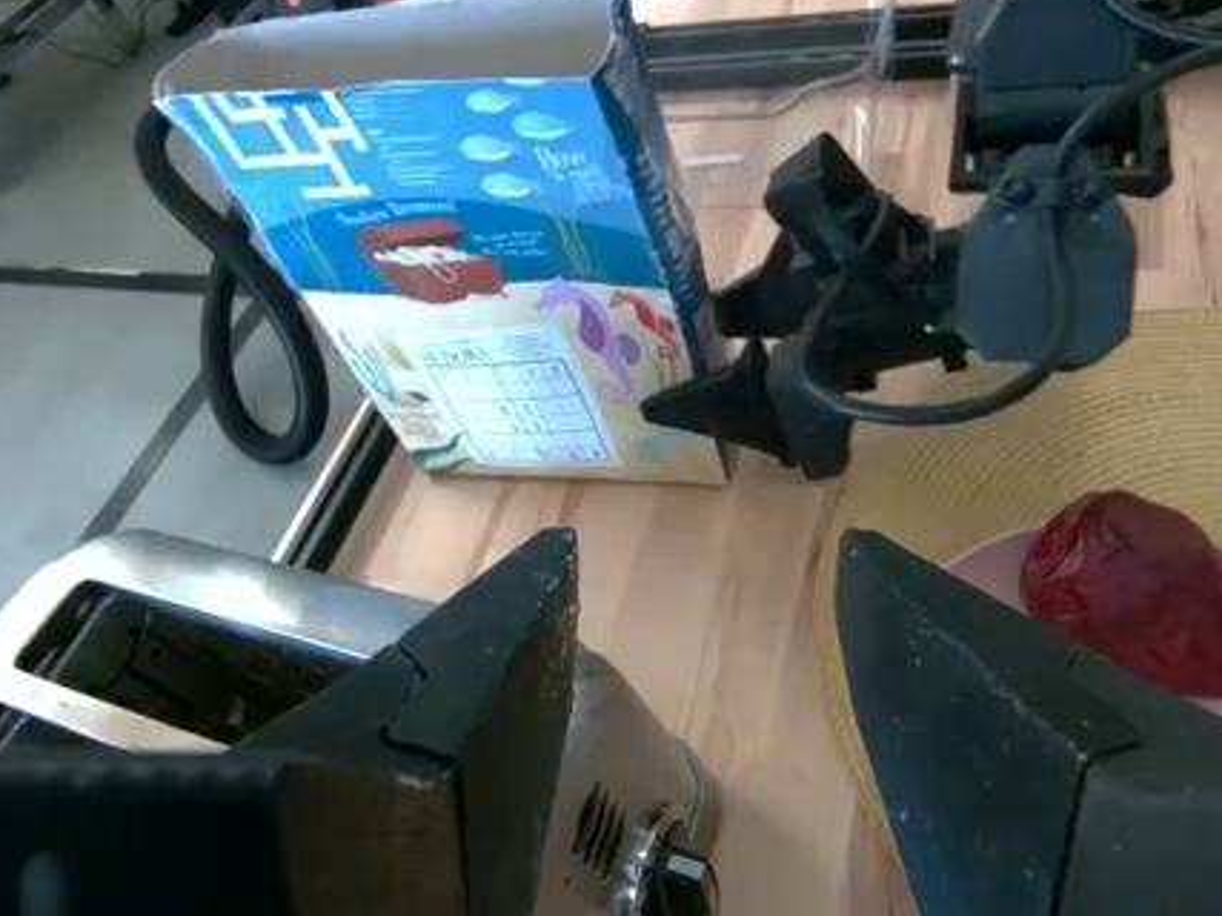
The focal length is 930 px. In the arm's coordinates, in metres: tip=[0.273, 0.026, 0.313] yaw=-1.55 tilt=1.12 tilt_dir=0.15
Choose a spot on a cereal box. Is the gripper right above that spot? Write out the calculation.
Cereal box: pixel (476, 250)
Spot straight below the gripper: below the image
Gap right in the image ≈ -0.121 m
Gap up in the image ≈ 0.273 m
Image right, in the arm's axes = (cos(yaw), sin(yaw)) = (cos(-1.55), sin(-1.55)) = (0.021, -1.000)
Image up, in the arm's axes = (-sin(yaw), cos(yaw)) = (1.000, 0.021)
Move = gap right × image right + gap up × image up = -0.121 × (0.021, -1.000) + 0.273 × (1.000, 0.021) = (0.270, 0.127) m
Target = tip + move = (0.273, 0.026) + (0.270, 0.127) = (0.543, 0.153) m
Distance to move = √(0.270² + 0.127²) = 0.298 m
Lined up (within 0.02 m)? 0.298 ≥ 0.02, so no
